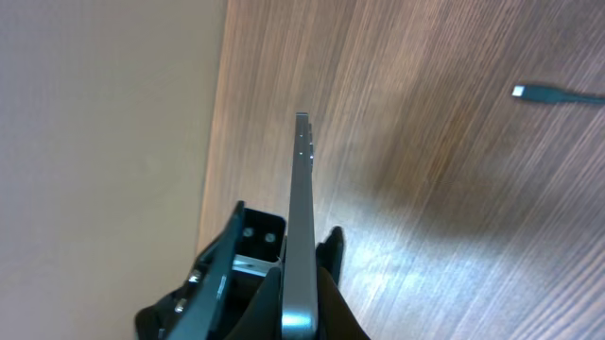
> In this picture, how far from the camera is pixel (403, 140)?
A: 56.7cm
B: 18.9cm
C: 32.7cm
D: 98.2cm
C
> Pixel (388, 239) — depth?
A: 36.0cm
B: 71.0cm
A
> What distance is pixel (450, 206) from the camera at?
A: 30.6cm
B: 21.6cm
A
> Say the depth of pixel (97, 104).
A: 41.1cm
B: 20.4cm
A
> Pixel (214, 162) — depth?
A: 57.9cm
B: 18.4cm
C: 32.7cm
A
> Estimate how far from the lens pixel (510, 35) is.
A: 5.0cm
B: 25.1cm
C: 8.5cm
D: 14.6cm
B
